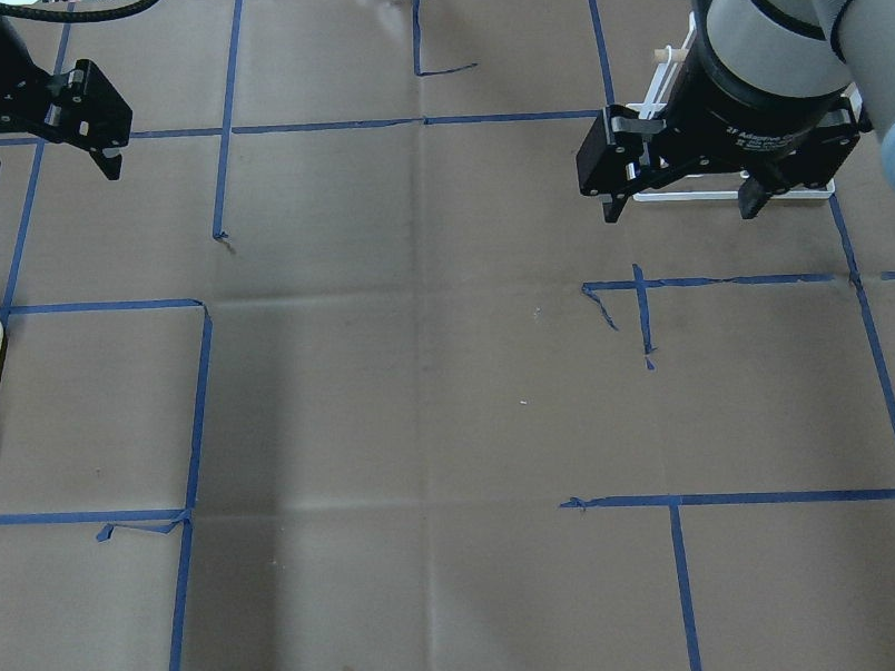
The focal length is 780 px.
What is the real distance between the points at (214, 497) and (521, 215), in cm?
46.6
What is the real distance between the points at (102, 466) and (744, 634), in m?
0.66
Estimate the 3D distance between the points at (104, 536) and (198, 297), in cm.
27.6
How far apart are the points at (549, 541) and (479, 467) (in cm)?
9.9
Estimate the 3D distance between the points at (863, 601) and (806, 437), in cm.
15.8
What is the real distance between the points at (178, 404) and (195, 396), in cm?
1.9
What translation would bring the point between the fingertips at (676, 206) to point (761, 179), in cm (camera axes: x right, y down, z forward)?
2.8, -0.7, -6.7
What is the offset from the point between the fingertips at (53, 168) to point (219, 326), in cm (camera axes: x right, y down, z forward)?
5.2, 12.5, 29.9
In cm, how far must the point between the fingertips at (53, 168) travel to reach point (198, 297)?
33.7
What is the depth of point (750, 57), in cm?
34.6
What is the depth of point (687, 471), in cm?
78.6
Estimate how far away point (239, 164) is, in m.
0.97
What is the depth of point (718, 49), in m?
0.36
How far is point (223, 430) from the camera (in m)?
0.83
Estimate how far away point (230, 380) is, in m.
0.85
